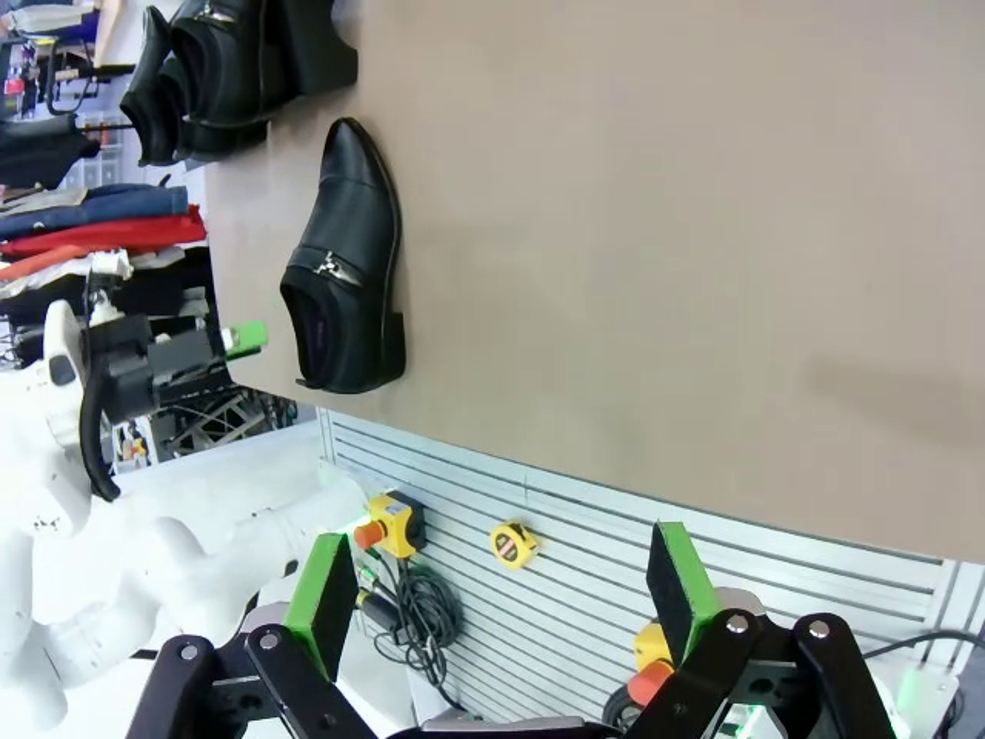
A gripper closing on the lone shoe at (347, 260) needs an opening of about 104 millimeters.
